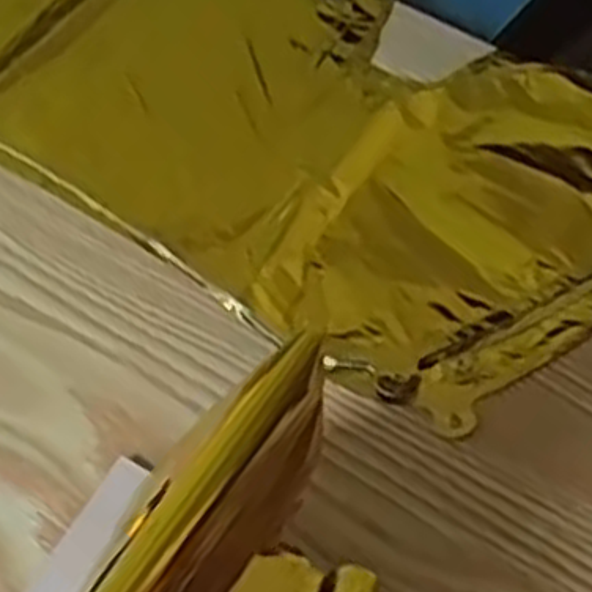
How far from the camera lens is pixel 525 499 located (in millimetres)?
374

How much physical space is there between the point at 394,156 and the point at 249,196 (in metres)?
0.07

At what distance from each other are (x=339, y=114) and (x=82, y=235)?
12.6cm

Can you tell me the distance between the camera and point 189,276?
0.43m

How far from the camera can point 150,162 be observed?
1.502 ft

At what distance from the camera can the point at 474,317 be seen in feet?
1.38

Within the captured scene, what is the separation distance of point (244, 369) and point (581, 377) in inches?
4.94

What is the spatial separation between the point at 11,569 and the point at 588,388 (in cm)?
21.5

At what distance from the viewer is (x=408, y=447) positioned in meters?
0.39

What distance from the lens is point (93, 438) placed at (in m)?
0.38

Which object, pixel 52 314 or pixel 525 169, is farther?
pixel 525 169

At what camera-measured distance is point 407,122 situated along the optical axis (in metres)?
0.49

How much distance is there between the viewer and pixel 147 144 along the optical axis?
0.46m

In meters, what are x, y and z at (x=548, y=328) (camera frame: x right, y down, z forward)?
(0.097, 0.013, 0.422)

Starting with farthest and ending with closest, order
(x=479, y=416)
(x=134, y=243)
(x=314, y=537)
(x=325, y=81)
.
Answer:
(x=325, y=81), (x=134, y=243), (x=479, y=416), (x=314, y=537)

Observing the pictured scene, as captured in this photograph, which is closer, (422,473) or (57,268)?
(422,473)

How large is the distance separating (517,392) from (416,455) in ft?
0.15

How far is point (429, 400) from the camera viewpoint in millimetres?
398

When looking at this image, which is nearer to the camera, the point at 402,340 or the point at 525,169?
the point at 402,340

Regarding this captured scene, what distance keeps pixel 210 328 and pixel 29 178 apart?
0.11 meters

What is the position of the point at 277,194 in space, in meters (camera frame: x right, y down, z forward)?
(-0.007, -0.041, 0.447)

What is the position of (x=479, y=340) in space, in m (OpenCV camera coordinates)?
(0.069, 0.017, 0.416)

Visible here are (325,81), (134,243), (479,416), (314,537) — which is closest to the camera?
(314,537)
